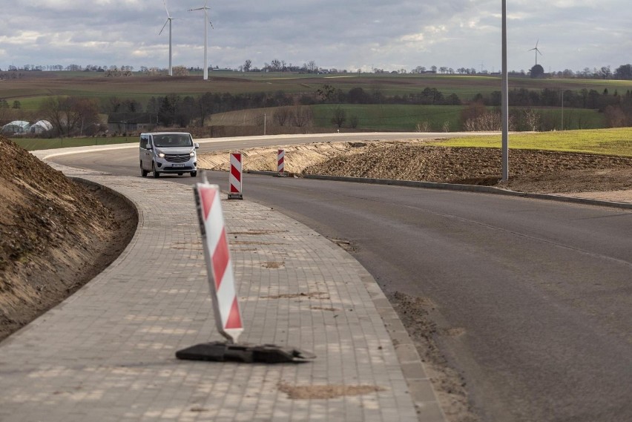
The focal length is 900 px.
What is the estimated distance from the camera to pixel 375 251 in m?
14.2

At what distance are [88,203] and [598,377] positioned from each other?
1401cm

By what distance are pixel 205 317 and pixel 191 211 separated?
1210cm

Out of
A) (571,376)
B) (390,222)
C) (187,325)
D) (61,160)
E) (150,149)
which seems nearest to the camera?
(571,376)

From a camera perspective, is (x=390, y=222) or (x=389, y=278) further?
(x=390, y=222)

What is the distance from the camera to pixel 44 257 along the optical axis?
11812mm

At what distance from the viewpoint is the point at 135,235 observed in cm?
1497

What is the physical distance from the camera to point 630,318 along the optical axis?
8.61 meters

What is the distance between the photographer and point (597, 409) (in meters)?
5.70

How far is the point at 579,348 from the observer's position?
737 centimetres

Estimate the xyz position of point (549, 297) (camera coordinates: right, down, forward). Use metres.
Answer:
(2.54, 0.94, 9.78)

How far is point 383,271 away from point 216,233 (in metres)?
5.64

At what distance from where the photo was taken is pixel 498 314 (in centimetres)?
896

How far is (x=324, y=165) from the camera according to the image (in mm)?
55281

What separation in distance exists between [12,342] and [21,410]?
6.10ft

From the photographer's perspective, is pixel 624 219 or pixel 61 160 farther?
pixel 61 160

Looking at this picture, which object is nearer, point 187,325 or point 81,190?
point 187,325

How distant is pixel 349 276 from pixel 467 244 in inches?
167

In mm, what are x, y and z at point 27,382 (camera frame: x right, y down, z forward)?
(-1887, 1122, 5887)

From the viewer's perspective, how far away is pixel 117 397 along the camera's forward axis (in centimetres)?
561

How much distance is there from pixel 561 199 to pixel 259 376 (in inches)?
786

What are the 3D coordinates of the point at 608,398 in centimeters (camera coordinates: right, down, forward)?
(193, 124, 593)

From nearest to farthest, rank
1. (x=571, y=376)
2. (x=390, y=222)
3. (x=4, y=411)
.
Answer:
(x=4, y=411) → (x=571, y=376) → (x=390, y=222)
